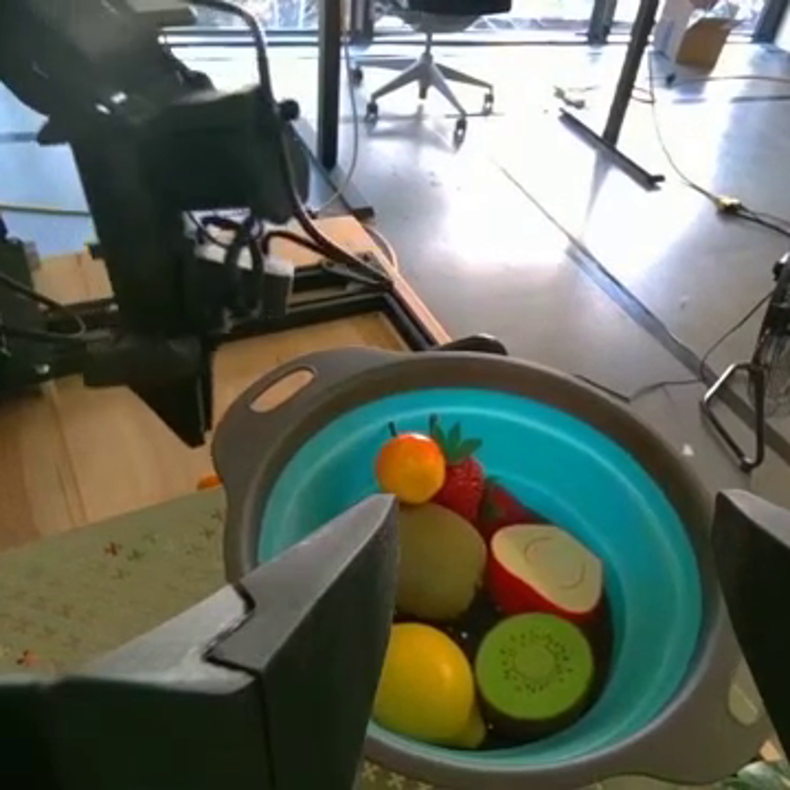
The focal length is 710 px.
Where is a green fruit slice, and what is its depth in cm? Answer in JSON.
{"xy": [534, 668], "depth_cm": 27.8}
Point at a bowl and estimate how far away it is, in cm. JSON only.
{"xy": [587, 464], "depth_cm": 35.3}
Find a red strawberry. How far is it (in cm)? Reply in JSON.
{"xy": [459, 494], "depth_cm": 32.7}
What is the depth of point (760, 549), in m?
0.090
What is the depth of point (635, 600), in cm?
30.9
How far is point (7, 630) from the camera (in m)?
0.287
